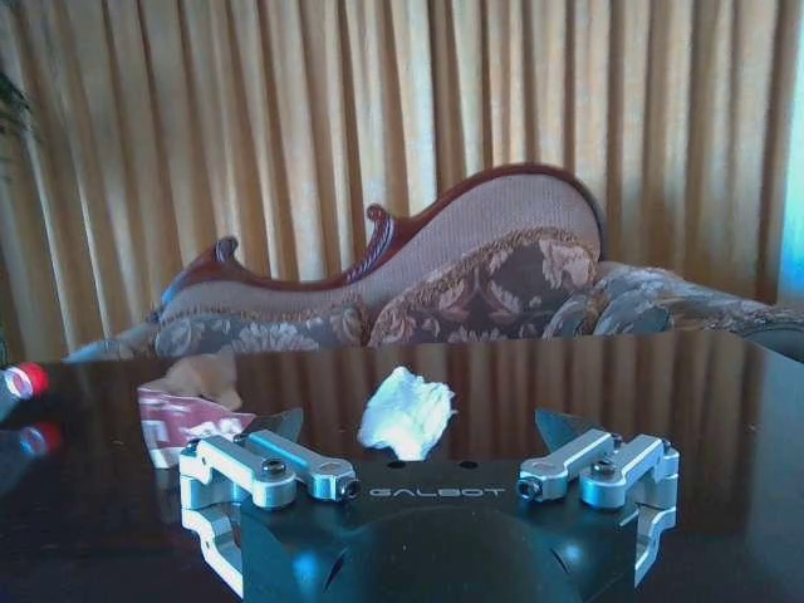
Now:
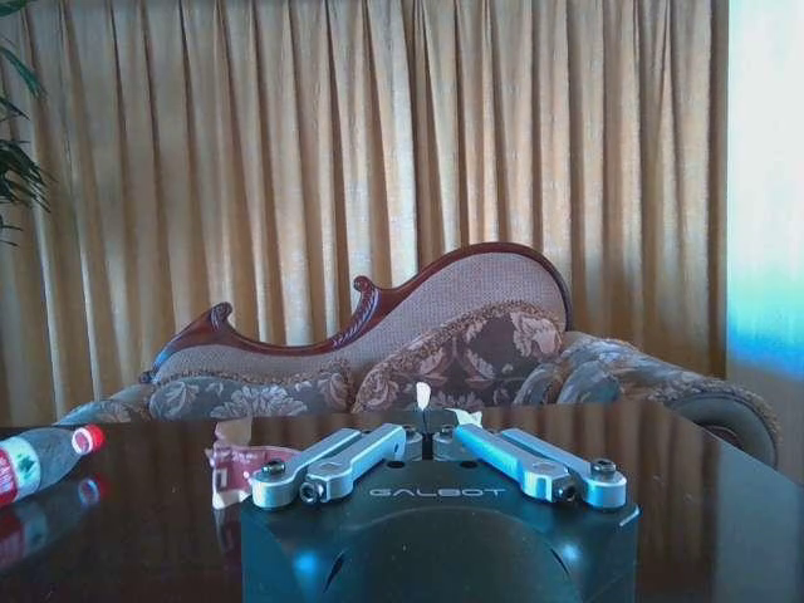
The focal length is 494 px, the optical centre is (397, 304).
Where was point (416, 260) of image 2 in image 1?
[435, 186]
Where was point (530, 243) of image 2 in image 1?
[561, 165]
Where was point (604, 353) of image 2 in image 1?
[646, 283]
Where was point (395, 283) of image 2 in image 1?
[412, 211]
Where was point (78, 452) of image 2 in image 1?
[16, 395]
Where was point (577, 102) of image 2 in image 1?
[619, 0]
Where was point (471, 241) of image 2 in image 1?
[495, 164]
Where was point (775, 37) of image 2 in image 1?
out of view
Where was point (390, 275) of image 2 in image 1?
[407, 204]
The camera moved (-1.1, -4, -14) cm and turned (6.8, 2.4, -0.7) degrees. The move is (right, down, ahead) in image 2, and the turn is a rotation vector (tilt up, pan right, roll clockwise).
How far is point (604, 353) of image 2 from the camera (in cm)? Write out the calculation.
In image 1: (646, 283)
Lens distortion: small
Without the rotation = (646, 283) rotated by (-6.8, -2.4, 0.7) degrees = (621, 344)
Parallax in x = 621 - 604 = 17 px
Pixels from centre = 621 - 397 = 224 px
Depth = (focal length * move right - pixels from centre * move ahead) / parallax = (494 * (-1.1) - 224 * (-14)) / 17 = (-543.4 - (-3136)) / 17 = 2592.6 / 17 = 152.5 cm
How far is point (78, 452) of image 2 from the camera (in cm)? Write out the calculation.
In image 1: (16, 395)
Lens distortion: small
Without the rotation = (16, 395) rotated by (-6.8, -2.4, 0.7) degrees = (-32, 456)
Parallax in x = -32 - 78 = -110 px
Pixels from centre = -32 - 397 = -429 px
Depth = (focal length * move right - pixels from centre * move ahead) / parallax = (494 * (-1.1) - (-429) * (-14)) / (-110) = (-543.4 - 6006) / (-110) = -6549.4 / (-110) = 59.5 cm
